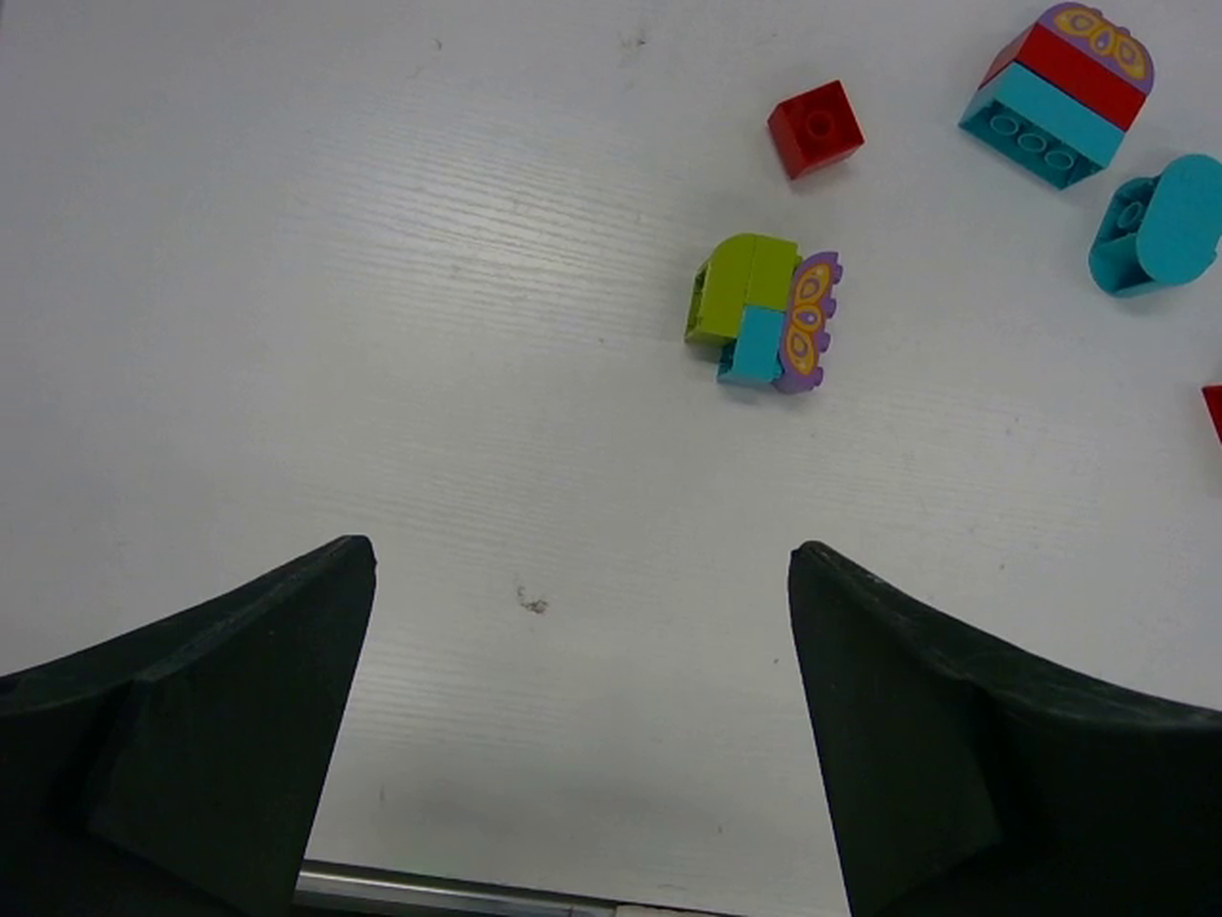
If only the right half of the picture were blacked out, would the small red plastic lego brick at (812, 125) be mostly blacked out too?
Yes

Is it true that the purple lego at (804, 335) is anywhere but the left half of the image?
Yes

